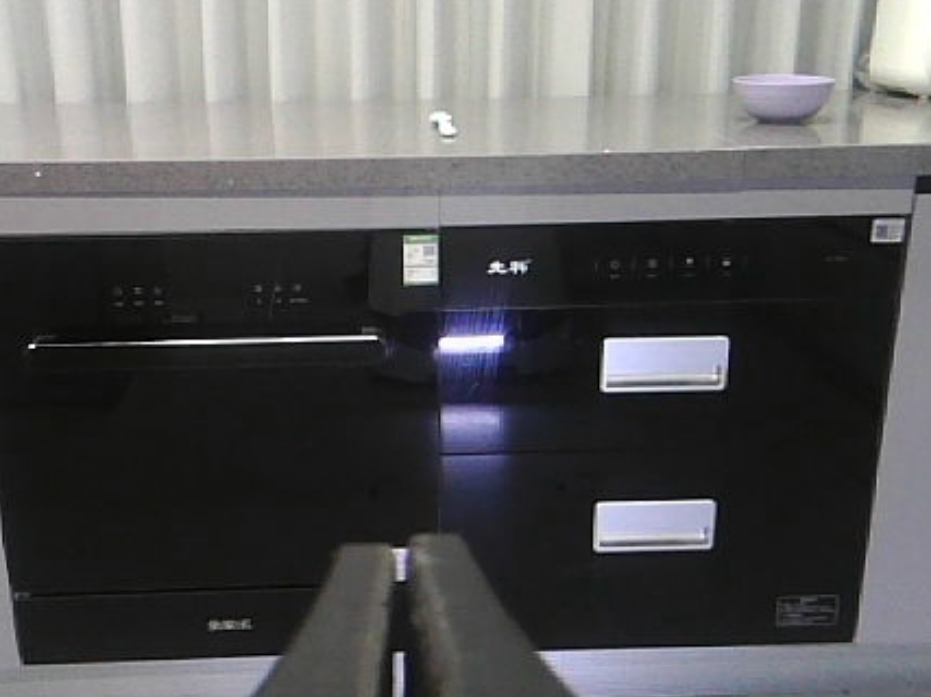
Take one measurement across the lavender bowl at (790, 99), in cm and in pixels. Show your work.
Physical size ≈ 11.4 cm
Edge pixels: (740, 99), (829, 99)
Size in pixels = 829 − 740 = 89 px
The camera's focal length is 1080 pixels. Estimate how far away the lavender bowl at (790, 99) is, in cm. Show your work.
Distance = focal length × physical size / size in pixels = 1080 × 11.4 / 89 = 138.3 cm
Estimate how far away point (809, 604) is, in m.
1.52
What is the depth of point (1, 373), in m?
1.34
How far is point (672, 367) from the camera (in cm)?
139.2
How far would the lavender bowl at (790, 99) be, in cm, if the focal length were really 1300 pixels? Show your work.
Distance = focal length × physical size / size in pixels = 1300 × 11.4 / 89 = 166.5 cm
